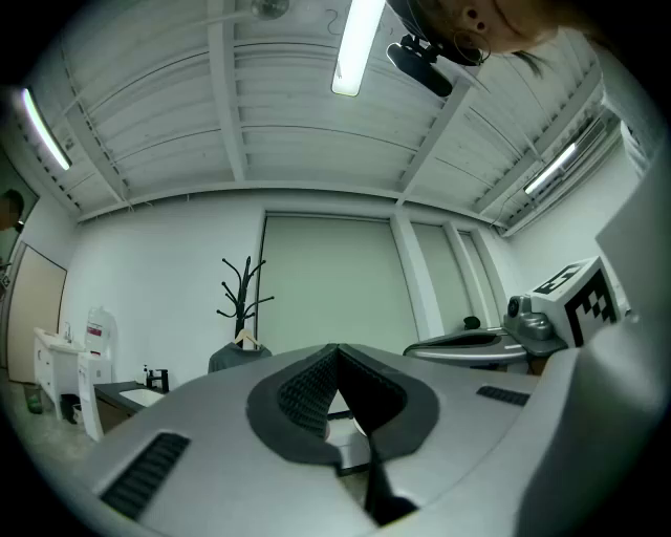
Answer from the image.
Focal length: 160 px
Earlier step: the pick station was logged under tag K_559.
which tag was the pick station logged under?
The pick station was logged under tag K_559.

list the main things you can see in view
A black coat stand with a hanger and dark garment, a white cabinet, a water dispenser, ceiling lights, tall window panels, grey equipment and part of a person's head.

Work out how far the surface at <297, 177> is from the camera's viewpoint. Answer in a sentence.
From where the picture was taken, the surface at <297, 177> is about 1.64 m away.

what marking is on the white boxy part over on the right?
It has black-and-white square fiducial-style markers on its faces.

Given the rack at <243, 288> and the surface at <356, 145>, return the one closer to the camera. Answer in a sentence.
Checking the rack at <243, 288> against the surface at <356, 145>, the one with less depth is the rack at <243, 288>.

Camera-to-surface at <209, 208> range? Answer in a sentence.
The z-distance from the camera to the surface at <209, 208> is 1.49 m.

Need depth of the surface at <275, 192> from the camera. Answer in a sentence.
The surface at <275, 192> lies at roughly 1.75 m from the camera.

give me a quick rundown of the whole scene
It's a wide fisheye view of a white room with a beamed ceiling and bright strip lights. A grey gripper with dark jaws fills the foreground, and a coat stand stands near tall pale window panels at the back. Part of a person's head shows at the top edge.

